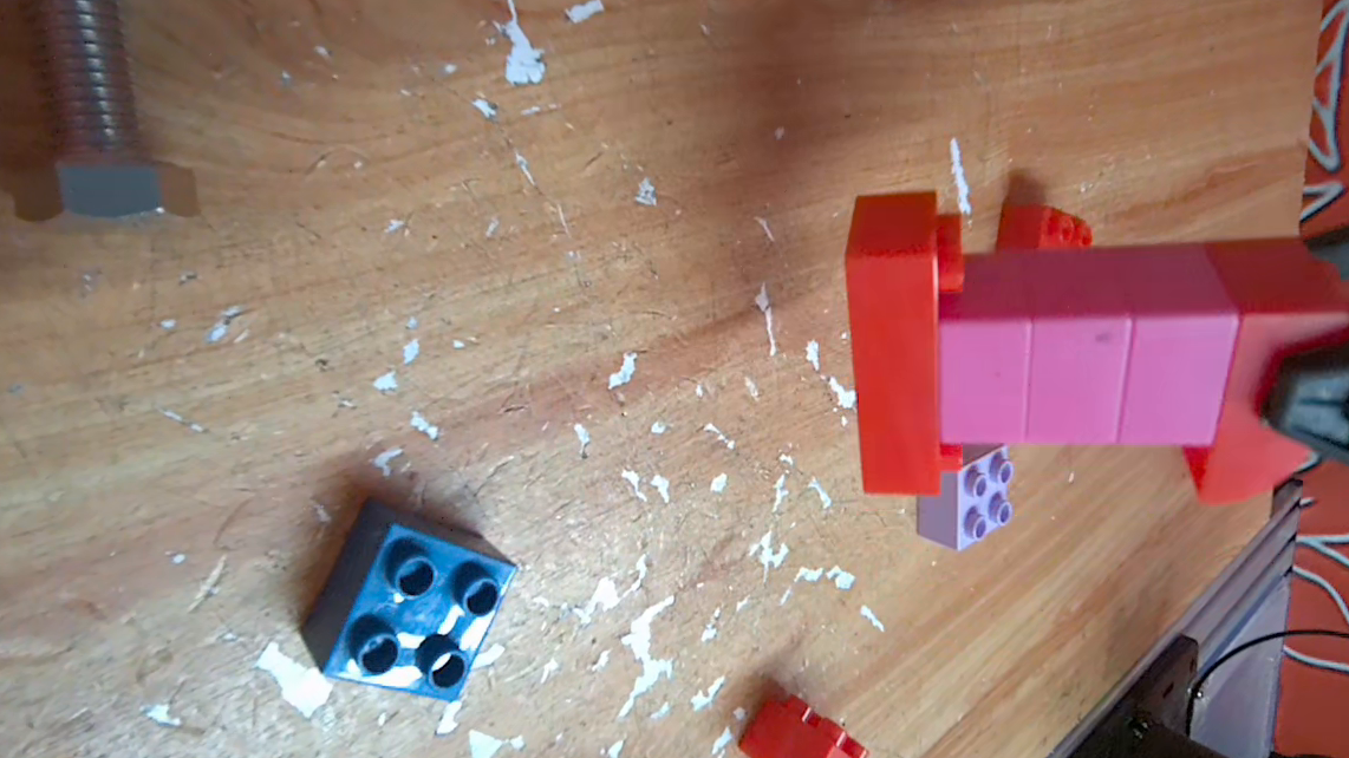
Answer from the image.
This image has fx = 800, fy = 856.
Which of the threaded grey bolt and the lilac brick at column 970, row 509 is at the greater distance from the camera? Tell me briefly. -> I'd go with the lilac brick.
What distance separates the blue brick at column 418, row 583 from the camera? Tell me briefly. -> 167 mm, roughly.
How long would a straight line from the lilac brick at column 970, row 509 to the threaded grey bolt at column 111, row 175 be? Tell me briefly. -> Somewhere around 271 mm.
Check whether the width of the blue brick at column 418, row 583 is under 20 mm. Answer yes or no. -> no
